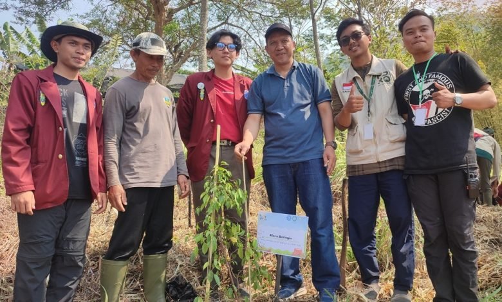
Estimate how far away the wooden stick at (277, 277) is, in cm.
269.1
